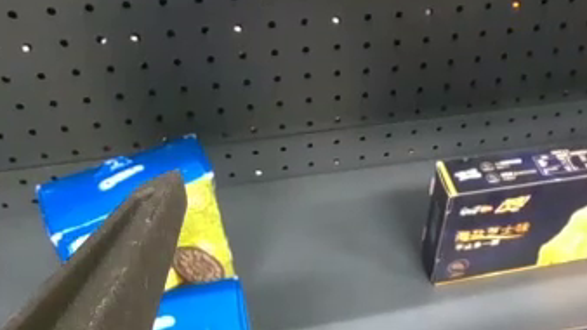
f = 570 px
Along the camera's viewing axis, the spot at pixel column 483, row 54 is 0.475 m out.
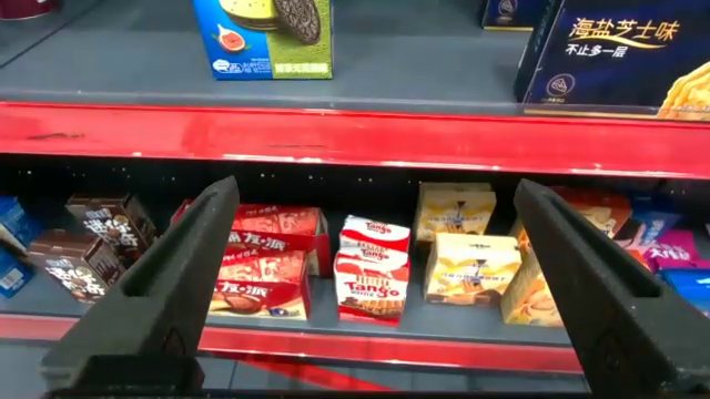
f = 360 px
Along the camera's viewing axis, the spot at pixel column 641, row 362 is 0.069 m out.
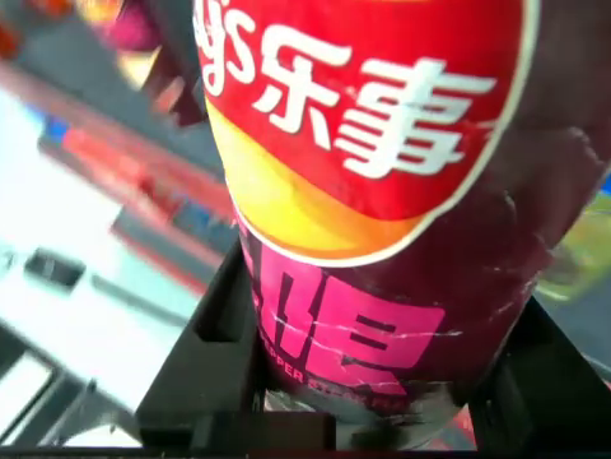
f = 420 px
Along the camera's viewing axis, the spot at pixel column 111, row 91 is 0.496 m out.
